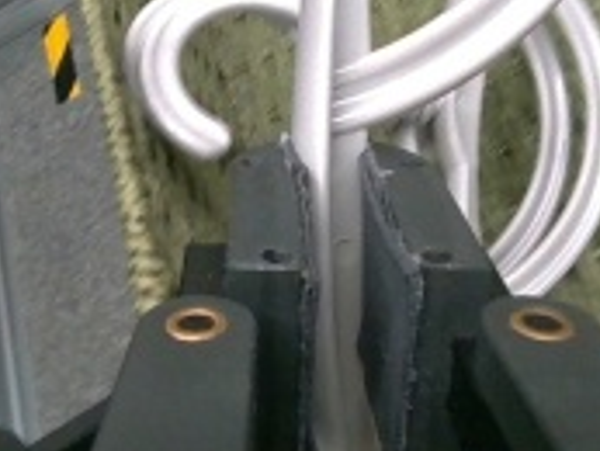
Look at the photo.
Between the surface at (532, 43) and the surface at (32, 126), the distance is 1.10 m.
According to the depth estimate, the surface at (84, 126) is 1.16 m from the camera.
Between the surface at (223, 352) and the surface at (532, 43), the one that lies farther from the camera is the surface at (532, 43).
